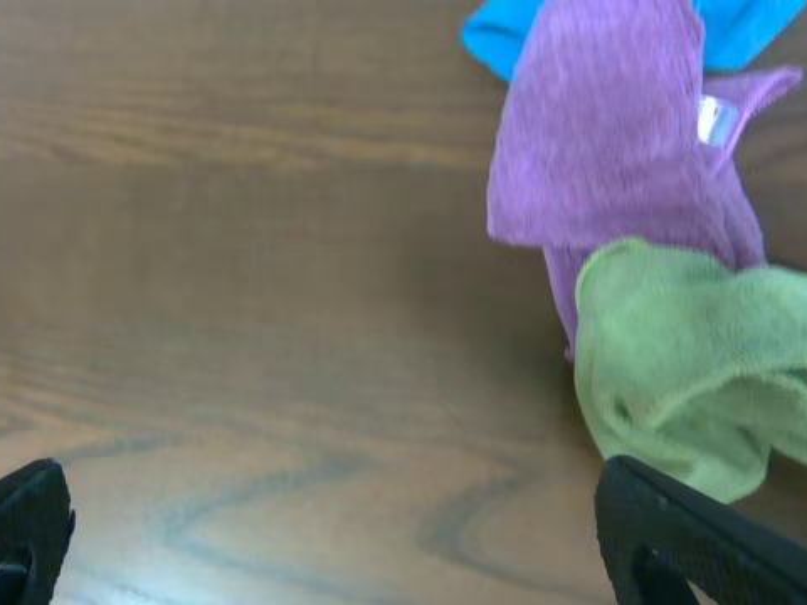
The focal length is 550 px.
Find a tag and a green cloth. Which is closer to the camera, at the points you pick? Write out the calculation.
Tag: pixel (720, 115), depth ≈ 28.5 cm
Green cloth: pixel (723, 352), depth ≈ 19.6 cm
Depths: 19.6 < 28.5
Closer: green cloth
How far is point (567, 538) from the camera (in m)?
0.26
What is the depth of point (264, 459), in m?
0.29
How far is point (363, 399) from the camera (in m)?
0.30
